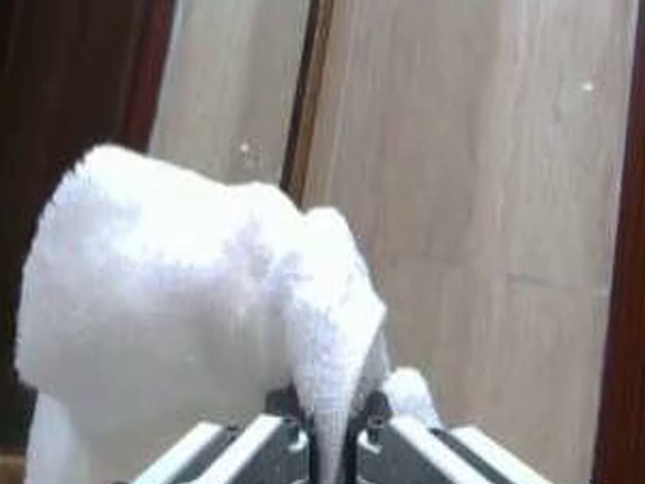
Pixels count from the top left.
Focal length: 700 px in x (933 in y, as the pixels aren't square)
(1) Give me the direct distance from pixel (407, 310) to pixel (626, 140).
A) 28.5 centimetres
B) 20.1 centimetres
Solution: A
(2) camera distance: pixel (626, 140) less than pixel (450, 5)?
A) Yes
B) No
Solution: A
(3) Could you check if pixel (407, 310) is closer to the camera than 200 centimetres?
A) Yes
B) No
Solution: A
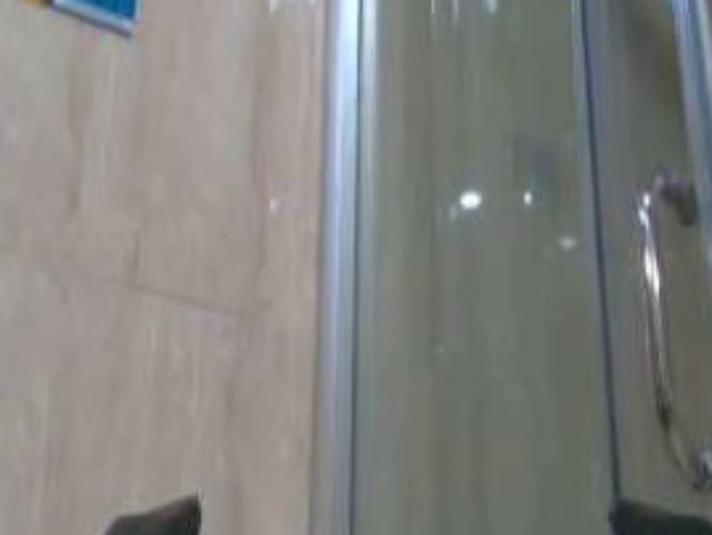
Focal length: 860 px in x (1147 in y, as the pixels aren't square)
(4) Give me the direct distance from pixel (528, 9) to pixel (115, 435).
A) 13.0 centimetres
B) 24.6 centimetres
C) 46.5 centimetres
Solution: C
(5) camera distance: pixel (588, 382) less than pixel (51, 221)?
A) No
B) Yes
Solution: B
(6) Could you check if pixel (38, 292) is closer to the camera than 50 centimetres?
A) No
B) Yes
Solution: A
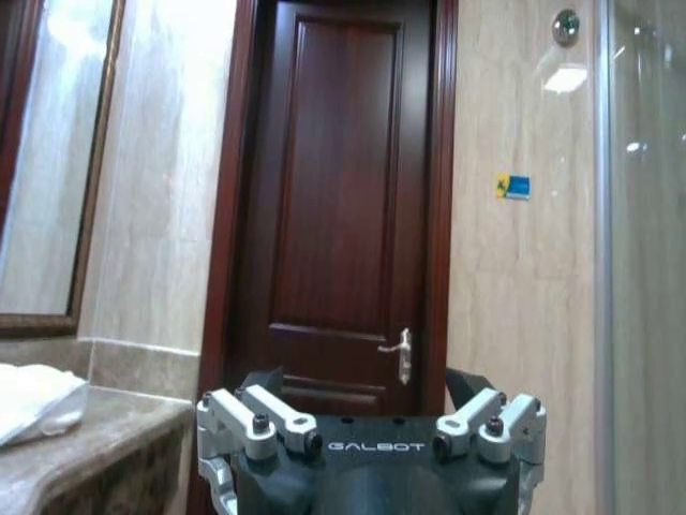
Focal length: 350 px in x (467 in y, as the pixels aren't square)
(7) Give me the direct distance from pixel (491, 231) to pixel (130, 281).
A) 244.2 centimetres
B) 493.4 centimetres
C) 996.6 centimetres
D) 120.9 centimetres
Solution: D
(8) Could you check if pixel (465, 283) is closer to the camera than 170 centimetres?
A) Yes
B) No
Solution: A
